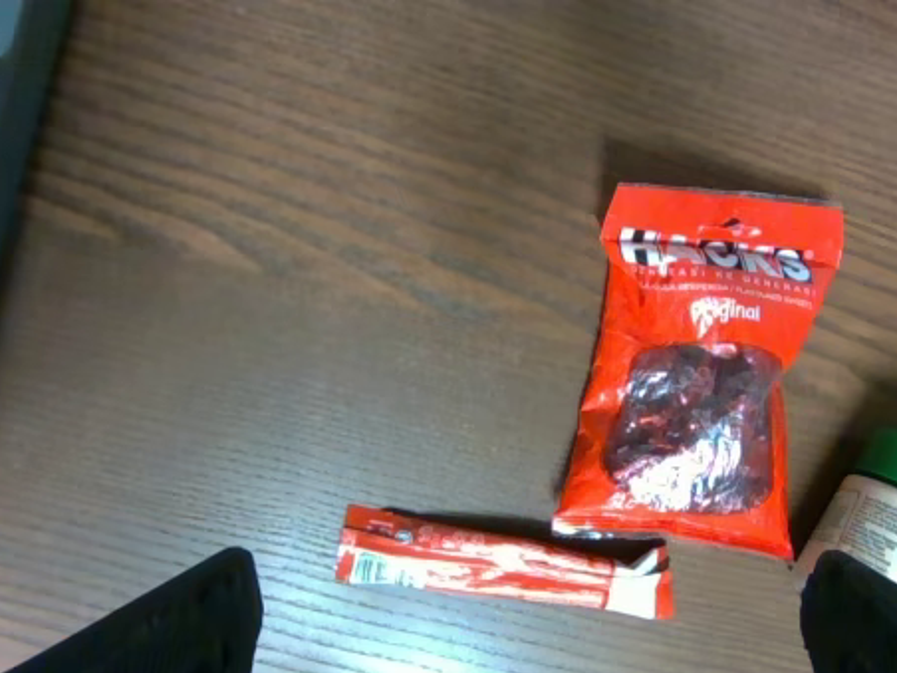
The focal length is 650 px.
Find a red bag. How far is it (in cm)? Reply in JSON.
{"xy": [723, 257], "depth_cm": 27.8}
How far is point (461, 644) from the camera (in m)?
0.298
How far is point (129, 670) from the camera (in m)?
0.069
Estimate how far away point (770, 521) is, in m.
0.283
